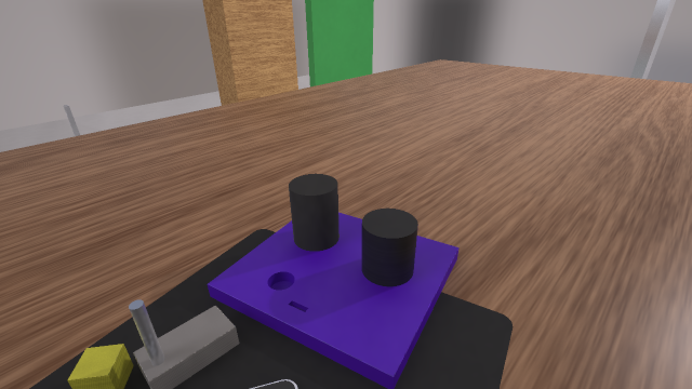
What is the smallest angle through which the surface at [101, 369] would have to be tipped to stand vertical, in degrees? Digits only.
90
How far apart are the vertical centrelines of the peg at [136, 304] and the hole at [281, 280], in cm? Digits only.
11.6
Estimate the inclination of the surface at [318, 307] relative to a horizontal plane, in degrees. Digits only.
0
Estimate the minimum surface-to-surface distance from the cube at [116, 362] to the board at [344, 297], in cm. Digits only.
8.2
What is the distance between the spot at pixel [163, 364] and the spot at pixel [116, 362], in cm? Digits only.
3.3
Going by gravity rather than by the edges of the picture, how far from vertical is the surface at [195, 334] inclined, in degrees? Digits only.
90
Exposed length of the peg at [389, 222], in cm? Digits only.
5.4
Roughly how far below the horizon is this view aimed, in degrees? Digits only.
28
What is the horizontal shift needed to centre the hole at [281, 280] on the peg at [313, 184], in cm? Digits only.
7.6
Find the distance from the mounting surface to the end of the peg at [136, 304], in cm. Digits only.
5.5
